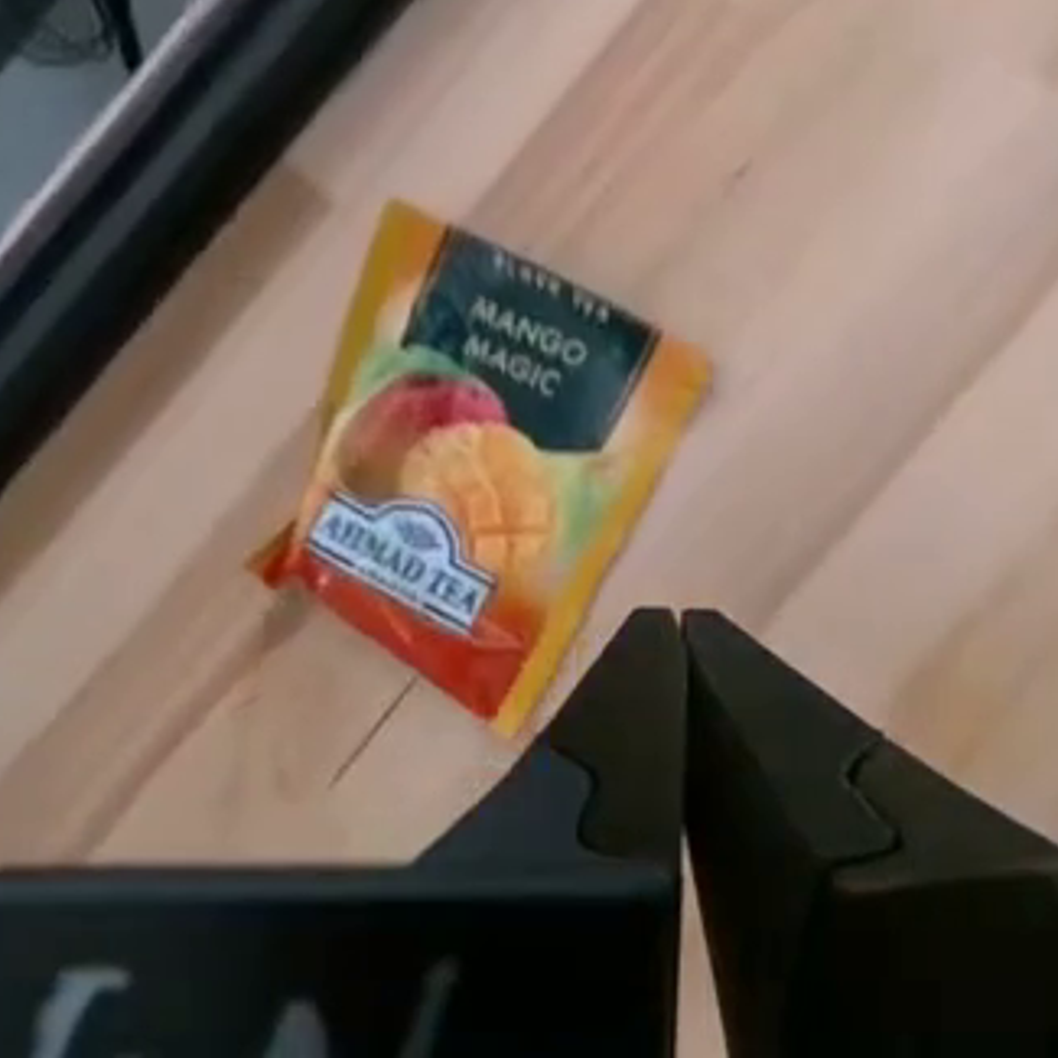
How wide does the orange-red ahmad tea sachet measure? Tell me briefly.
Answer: Roughly 2.3 inches.
